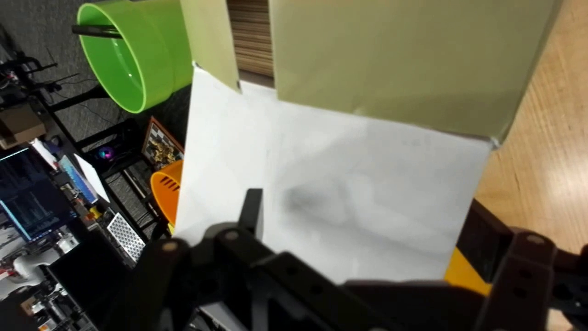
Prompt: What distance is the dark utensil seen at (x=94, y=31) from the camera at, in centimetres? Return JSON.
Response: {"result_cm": 27.8}

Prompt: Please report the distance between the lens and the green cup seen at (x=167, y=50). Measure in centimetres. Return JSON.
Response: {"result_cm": 26.2}

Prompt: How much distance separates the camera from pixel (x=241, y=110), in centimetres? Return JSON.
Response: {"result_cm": 17.2}

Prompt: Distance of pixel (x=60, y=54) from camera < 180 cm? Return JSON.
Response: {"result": false}

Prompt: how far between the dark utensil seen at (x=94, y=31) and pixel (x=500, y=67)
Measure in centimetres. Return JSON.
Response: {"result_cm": 29.9}

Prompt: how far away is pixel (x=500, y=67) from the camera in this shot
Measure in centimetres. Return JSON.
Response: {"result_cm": 9.9}

